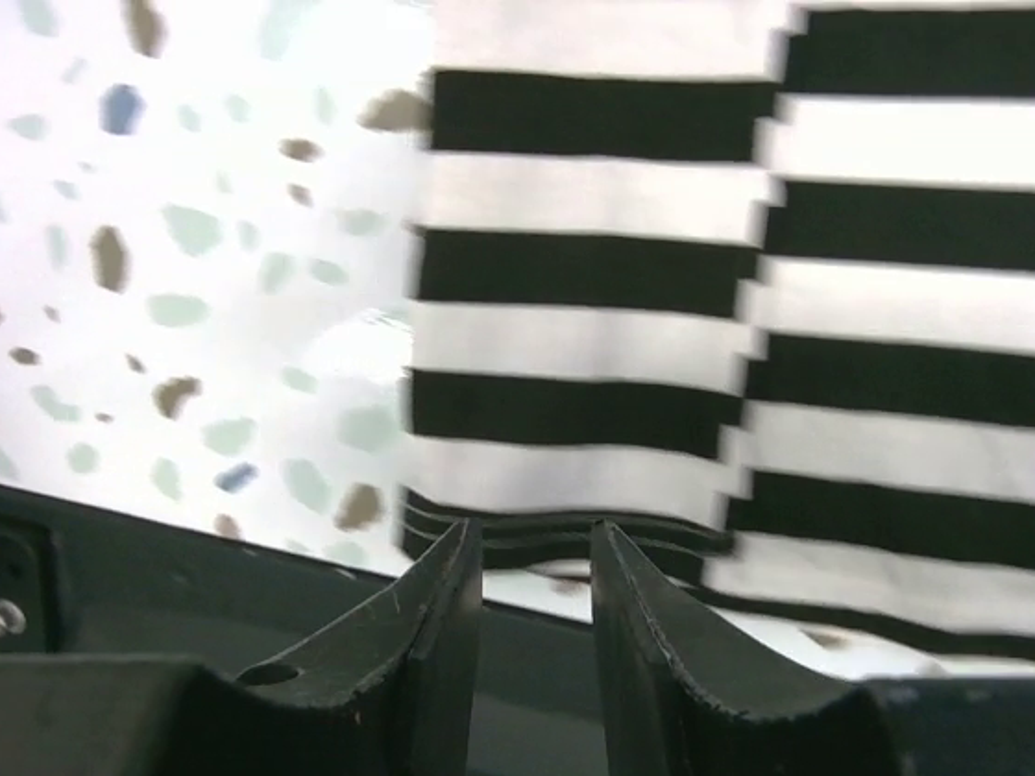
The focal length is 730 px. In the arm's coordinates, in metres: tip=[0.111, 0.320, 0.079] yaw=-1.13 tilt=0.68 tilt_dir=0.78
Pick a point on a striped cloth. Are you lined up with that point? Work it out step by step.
Striped cloth: at (597, 194)
Where the gripper would land if lowered straight down: (597, 462)
Error right in the picture ~ 0.000 m
Error up in the picture ~ 0.074 m
Picture right, in the arm's axes = (cos(yaw), sin(yaw)) = (cos(-1.13), sin(-1.13)) = (0.427, -0.904)
Picture up, in the arm's axes = (-sin(yaw), cos(yaw)) = (0.904, 0.427)
Move = error right * picture right + error up * picture up = 0.000 * (0.427, -0.904) + 0.074 * (0.904, 0.427) = (0.067, 0.032) m
Goal = tip + move = (0.111, 0.320) + (0.067, 0.032) = (0.178, 0.352) m
Length of the move = sqrt(0.067**2 + 0.032**2) = 0.074 m
Lined up (within 0.02 m)? 0.074 >= 0.02, so no
